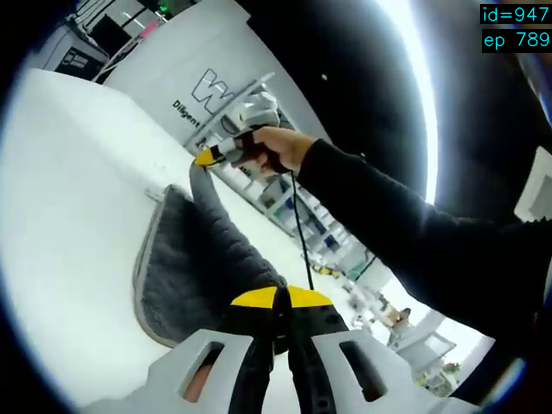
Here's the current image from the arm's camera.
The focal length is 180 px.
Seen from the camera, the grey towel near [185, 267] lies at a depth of 18.2 centimetres.
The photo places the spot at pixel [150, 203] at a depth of 23.7 centimetres.
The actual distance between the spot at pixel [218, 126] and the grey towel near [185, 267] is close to 257.2 centimetres.
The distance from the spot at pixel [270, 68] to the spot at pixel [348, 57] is 119.8 centimetres.
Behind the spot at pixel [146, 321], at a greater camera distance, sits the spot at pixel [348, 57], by 155.6 centimetres.
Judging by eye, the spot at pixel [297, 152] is 29.7 centimetres from the camera.
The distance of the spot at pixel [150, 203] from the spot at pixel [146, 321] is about 20.1 centimetres.
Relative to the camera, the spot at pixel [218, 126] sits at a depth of 232.2 centimetres.
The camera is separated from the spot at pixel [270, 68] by 223.2 centimetres.
